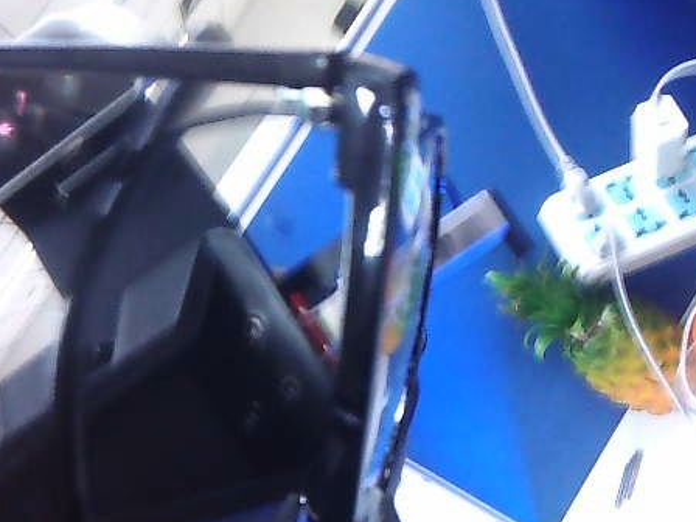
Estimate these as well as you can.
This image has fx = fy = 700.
The distance from the camera to the surface at (647, 34) is 28.2 inches.
The surface at (235, 469) and the surface at (647, 34) sit about 28.6 inches from each other.
From the surface at (650, 134) to the surface at (216, 291) it is 22.6 inches.
